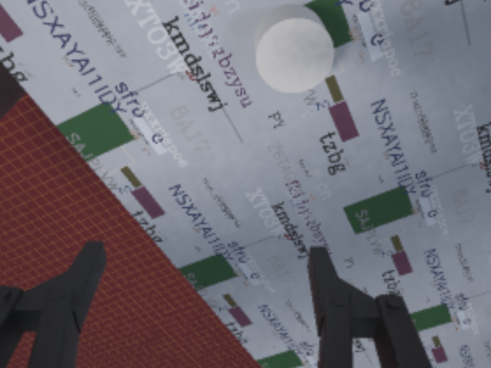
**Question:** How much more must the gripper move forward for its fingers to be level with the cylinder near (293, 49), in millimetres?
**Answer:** Roughly 205 millimetres ahead of the tips.

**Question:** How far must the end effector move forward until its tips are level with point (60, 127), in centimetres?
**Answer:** 24.0 centimetres in the pointing direction.

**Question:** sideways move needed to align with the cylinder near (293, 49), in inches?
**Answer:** About 1.8 inches to the right.

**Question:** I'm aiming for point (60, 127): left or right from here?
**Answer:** It's left for point (60, 127).

